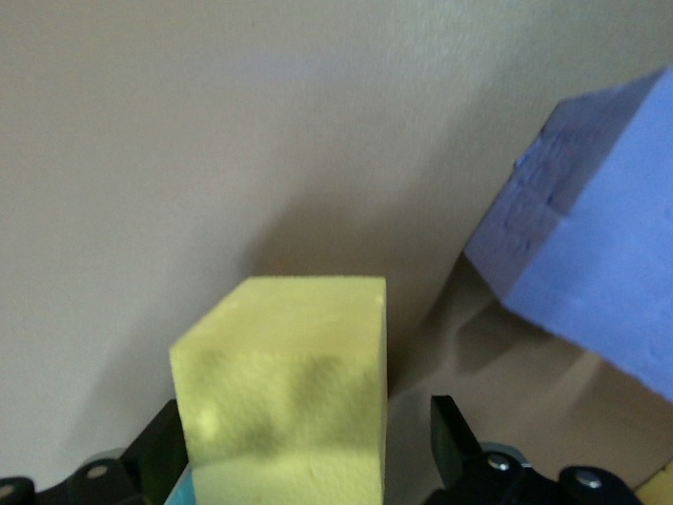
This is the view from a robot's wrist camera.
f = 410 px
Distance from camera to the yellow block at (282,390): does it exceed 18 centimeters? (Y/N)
N

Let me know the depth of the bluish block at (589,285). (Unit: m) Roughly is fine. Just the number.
0.10

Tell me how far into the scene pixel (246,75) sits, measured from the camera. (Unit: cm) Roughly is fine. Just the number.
15

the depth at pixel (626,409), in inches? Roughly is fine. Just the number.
6

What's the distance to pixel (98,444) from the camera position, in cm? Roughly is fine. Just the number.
21

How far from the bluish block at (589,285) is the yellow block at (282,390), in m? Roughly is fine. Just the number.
0.08

